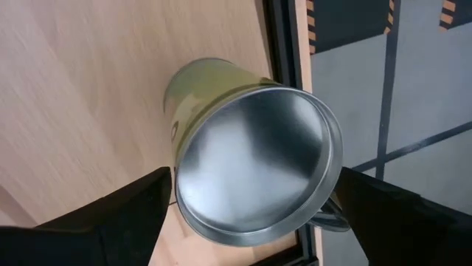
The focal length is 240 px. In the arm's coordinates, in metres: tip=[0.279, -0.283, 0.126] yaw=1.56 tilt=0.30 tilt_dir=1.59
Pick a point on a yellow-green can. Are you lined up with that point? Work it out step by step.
Yellow-green can: pixel (251, 159)
Going straight down, the gripper lands at: (243, 157)
Offset right in the picture ≈ 0.004 m
Offset up in the picture ≈ -0.001 m
Picture right, in the arm's axes = (cos(yaw), sin(yaw)) = (cos(1.56), sin(1.56)) = (0.011, 1.000)
Picture up, in the arm's axes = (-sin(yaw), cos(yaw)) = (-1.000, 0.011)
Move = offset right × picture right + offset up × picture up = 0.004 × (0.011, 1.000) + (-0.001) × (-1.000, 0.011) = (0.001, 0.004) m
New position = tip + move = (0.279, -0.283) + (0.001, 0.004) = (0.280, -0.279) m
Distance to move = √(0.001² + 0.004²) = 0.004 m
Lined up (within 0.02 m)? 0.004 < 0.02, so yes
